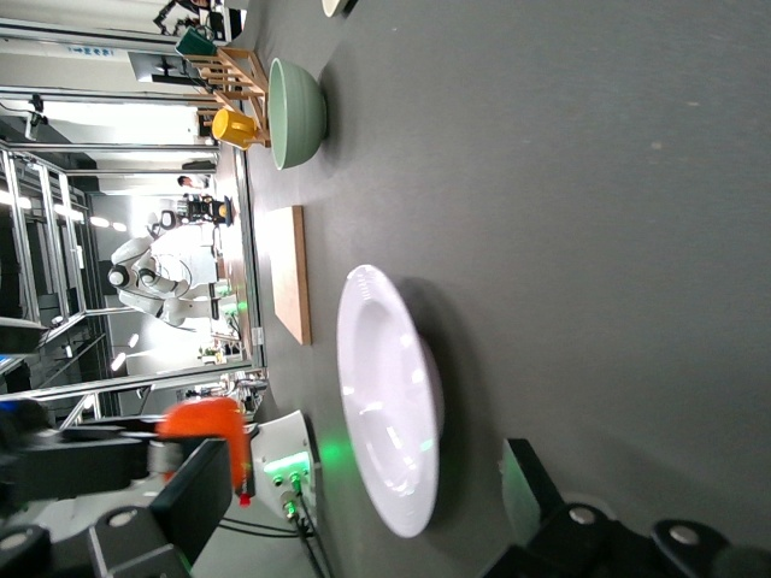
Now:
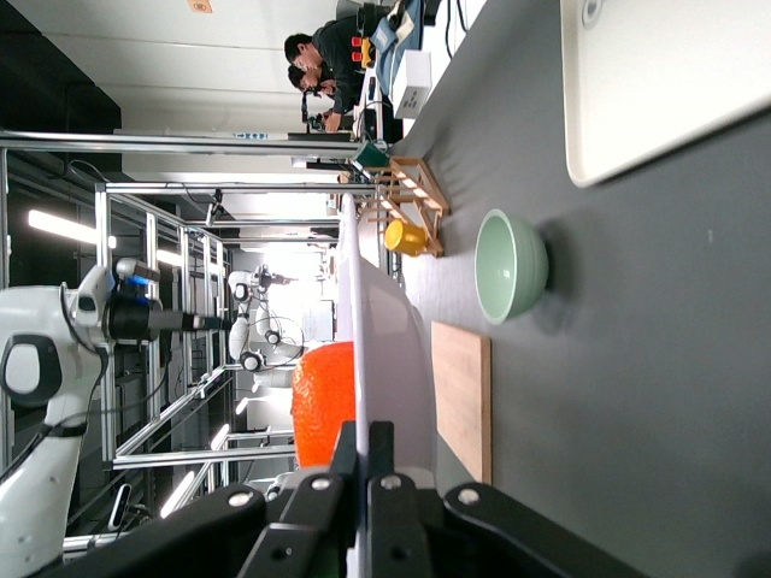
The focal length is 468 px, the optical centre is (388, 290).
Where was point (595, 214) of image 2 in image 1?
[345, 46]
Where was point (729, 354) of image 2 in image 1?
[407, 127]
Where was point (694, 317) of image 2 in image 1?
[392, 106]
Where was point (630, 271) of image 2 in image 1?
[364, 87]
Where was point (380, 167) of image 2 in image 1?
[206, 56]
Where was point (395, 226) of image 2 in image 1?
[221, 115]
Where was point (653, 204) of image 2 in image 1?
[371, 17]
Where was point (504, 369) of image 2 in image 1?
[310, 228]
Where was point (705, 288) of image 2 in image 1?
[395, 77]
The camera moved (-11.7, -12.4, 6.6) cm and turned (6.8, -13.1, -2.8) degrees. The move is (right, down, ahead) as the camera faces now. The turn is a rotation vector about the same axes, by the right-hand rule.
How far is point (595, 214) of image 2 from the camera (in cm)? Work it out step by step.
Same point in image 1: (345, 46)
Lens distortion: small
Without the rotation = (345, 46) rotated by (-6.8, 13.1, 2.8) degrees = (462, 112)
Shift in x = 462 - 595 = -133 px
Pixels from centre = 462 - 388 = 74 px
Depth = (focal length · move right - pixels from centre · move ahead) / shift = (468 · (-11.7) - 74 · 6.6) / (-133) = (-5475.6 - 488.4) / (-133) = -5964 / (-133) = 44.8 cm
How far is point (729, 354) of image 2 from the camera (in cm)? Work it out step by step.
Same point in image 1: (407, 127)
Lens distortion: small
Without the rotation = (407, 127) rotated by (-6.8, 13.1, 2.8) degrees = (521, 186)
Shift in x = 521 - 729 = -208 px
Pixels from centre = 521 - 388 = 133 px
Depth = (focal length · move right - pixels from centre · move ahead) / shift = (468 · (-11.7) - 133 · 6.6) / (-208) = (-5475.6 - 877.8) / (-208) = -6353.4 / (-208) = 30.5 cm
